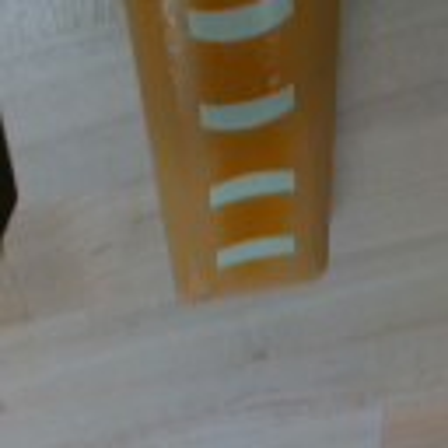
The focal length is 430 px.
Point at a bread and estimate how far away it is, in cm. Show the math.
Location: (236, 141)
Endpoints: (152, 150), (330, 150)
Apparent span = 330 − 152 = 178 px
Real span ≈ 4.5 cm
Distance = focal length × real span / apparent span = 430 × 4.5 / 178 = 10.9 cm
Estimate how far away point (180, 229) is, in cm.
11.5
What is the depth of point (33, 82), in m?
0.115
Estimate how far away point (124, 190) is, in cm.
13.3
